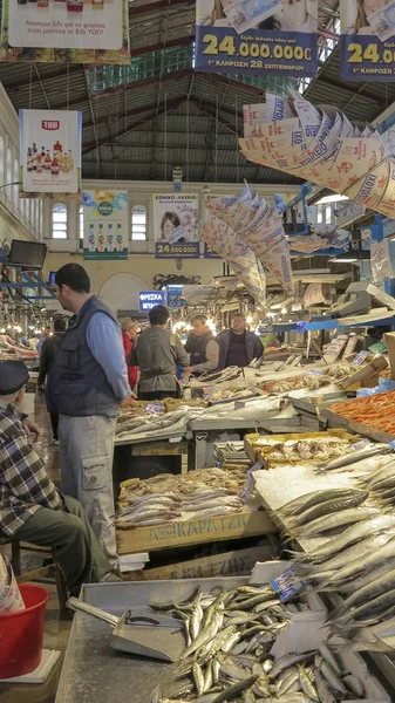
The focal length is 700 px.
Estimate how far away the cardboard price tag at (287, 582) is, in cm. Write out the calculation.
Endpoints: (272, 588), (300, 569)
Physical size ≈ 13.2 cm
Size in pixels = √((300 − 272)² + (588 − 569)²) = 34 px
Depth = focal length × physical size / size in pixels = 700 × 13.2 / 34 = 271.8 cm
